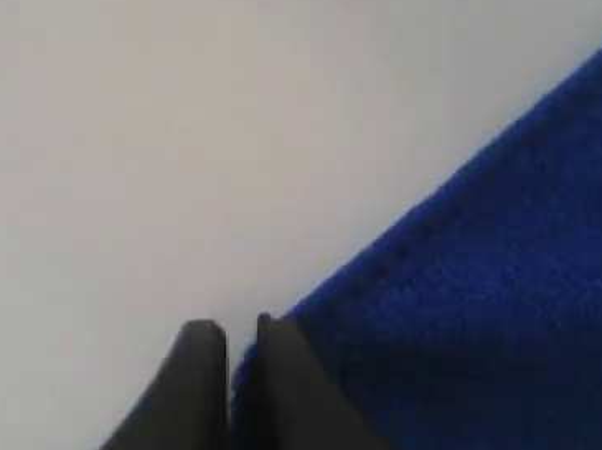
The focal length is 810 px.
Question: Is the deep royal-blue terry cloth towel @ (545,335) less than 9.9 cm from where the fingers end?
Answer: yes

